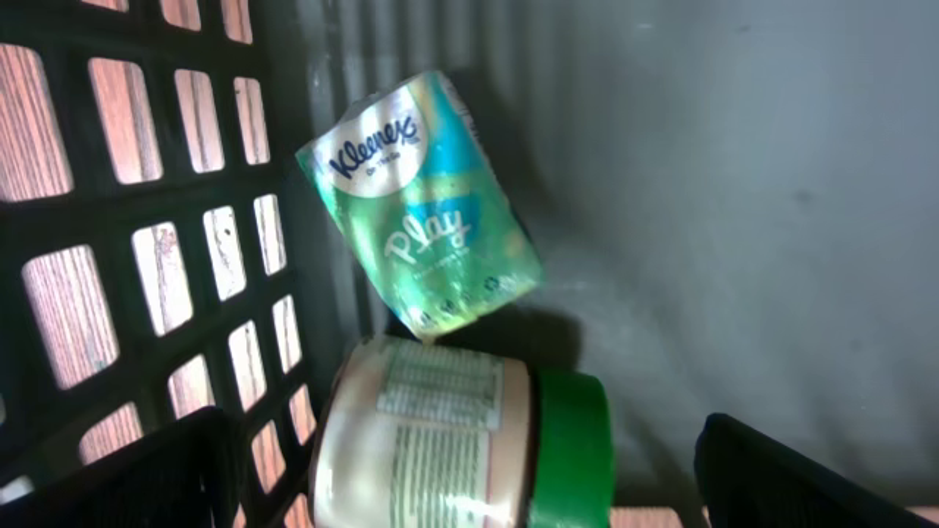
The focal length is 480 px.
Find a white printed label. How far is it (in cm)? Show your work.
Pixel: (370, 154)
Opposite edges: (328, 183), (422, 123)
Apparent size = √((422 − 328)² + (183 − 123)²) = 112 px
Real size ≈ 3.4 cm
Depth = focal length × real size / apparent size = 480 × 3.4 / 112 = 14.6 cm
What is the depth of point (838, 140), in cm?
15.8
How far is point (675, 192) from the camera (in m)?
0.17
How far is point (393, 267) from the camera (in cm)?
14.9
